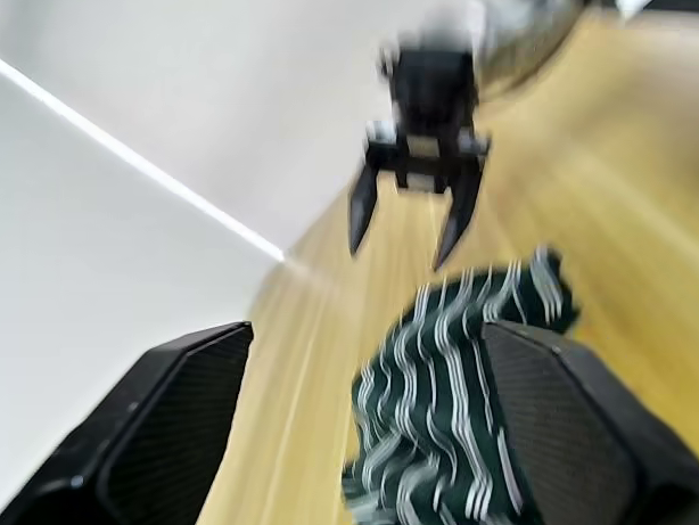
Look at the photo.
Q: Point x=225, y=242 — depth? No need to be exact. Tell me briefly.
A: 99 cm.
Q: What's the z-distance of point x=469, y=460 from the camera? No need to be exact. Answer in a sentence.
A: It's about 19 cm away.
Q: Point x=34, y=43 or point x=465, y=210, farther from camera? Answer in a sentence.
A: It would be point x=34, y=43.
Q: quick q: point x=386, y=363 under 10 cm from the cam?
A: No
